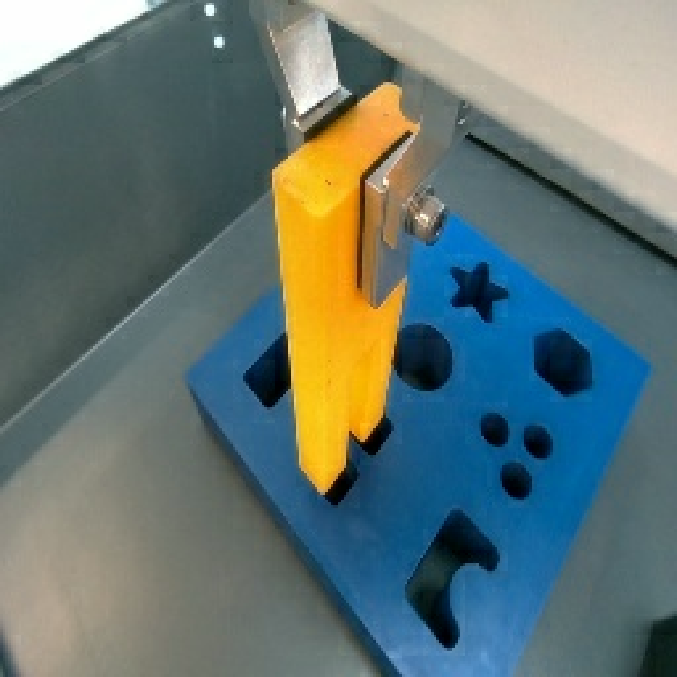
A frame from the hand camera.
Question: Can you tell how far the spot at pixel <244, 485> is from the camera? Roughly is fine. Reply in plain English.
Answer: Roughly 29cm from the viewpoint.

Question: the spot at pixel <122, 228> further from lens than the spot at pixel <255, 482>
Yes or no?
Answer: yes

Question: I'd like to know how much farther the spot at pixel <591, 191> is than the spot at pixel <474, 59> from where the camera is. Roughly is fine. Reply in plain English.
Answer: Approximately 34cm.

